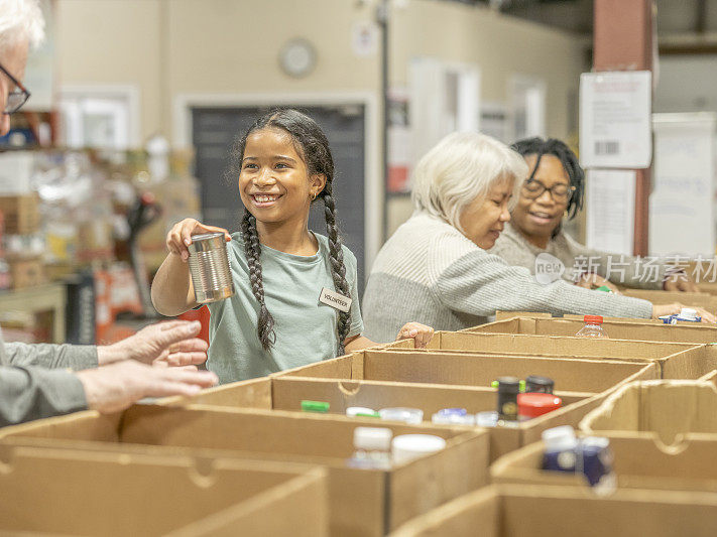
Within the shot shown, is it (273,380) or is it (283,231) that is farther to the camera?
(283,231)

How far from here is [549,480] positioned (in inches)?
45.7

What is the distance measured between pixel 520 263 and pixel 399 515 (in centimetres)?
236

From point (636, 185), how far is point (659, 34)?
32.4 feet

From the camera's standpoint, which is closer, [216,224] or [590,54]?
[216,224]

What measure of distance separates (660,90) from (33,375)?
43.7ft

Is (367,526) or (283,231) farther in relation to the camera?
(283,231)

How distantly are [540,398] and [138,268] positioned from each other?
5456mm

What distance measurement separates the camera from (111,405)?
1509 mm

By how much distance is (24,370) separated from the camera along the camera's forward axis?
57.7 inches

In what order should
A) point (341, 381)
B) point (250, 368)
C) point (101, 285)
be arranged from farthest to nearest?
point (101, 285) > point (250, 368) > point (341, 381)

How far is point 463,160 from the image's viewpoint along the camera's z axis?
3.14 m

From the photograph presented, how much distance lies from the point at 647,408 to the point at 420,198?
5.24 ft

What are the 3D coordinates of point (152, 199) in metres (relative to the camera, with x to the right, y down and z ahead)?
(-1.44, -0.48, 7.05)

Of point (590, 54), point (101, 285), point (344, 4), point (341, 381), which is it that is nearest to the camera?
point (341, 381)

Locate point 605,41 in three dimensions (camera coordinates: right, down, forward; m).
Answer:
(0.95, -0.87, 3.89)

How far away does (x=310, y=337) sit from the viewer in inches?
100

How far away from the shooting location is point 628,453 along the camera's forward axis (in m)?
1.36

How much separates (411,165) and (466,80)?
152cm

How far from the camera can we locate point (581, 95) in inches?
155

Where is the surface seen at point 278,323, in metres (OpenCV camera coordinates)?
(-0.20, 0.14, 2.51)

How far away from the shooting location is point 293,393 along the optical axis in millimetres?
1832

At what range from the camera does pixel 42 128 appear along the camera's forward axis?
6.72 m
